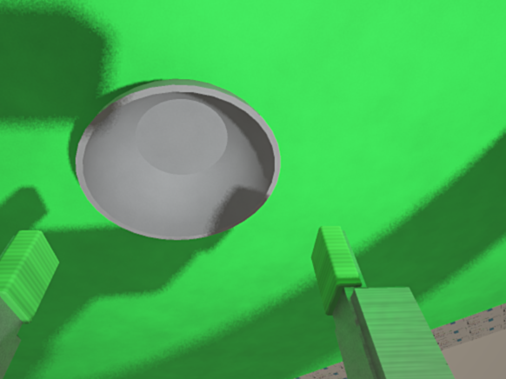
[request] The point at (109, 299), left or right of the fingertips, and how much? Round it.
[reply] 10 cm left.
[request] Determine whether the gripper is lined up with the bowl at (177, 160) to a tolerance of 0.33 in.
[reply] Nope.
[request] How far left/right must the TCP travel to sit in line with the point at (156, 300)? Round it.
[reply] 6 cm left.
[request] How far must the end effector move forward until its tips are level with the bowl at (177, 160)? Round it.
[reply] Approximately 8 cm.
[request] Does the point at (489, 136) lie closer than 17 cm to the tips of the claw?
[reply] Nope.
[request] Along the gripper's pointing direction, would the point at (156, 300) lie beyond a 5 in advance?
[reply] Nope.
